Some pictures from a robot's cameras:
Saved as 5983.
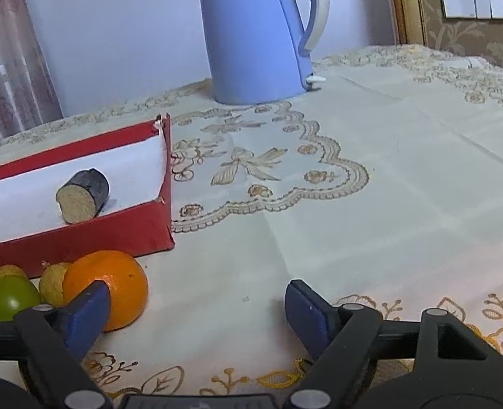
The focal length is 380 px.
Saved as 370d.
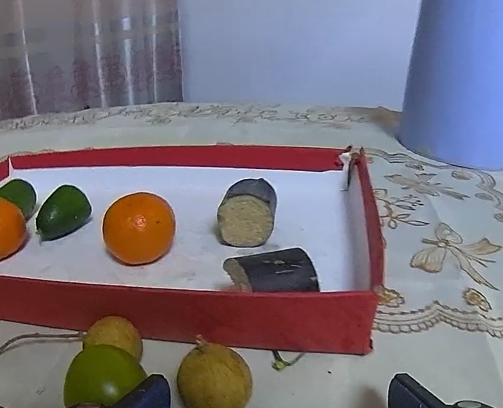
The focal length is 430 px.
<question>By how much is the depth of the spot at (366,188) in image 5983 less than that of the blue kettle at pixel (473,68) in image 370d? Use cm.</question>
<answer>13.6 centimeters</answer>
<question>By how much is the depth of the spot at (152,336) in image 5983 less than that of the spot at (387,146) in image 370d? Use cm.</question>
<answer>30.8 centimeters</answer>
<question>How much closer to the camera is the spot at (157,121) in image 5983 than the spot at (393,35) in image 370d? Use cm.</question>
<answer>62.8 centimeters</answer>
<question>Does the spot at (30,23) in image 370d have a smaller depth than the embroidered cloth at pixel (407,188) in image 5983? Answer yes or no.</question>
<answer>no</answer>
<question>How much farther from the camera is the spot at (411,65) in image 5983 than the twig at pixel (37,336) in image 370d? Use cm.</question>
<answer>38.1 centimeters</answer>
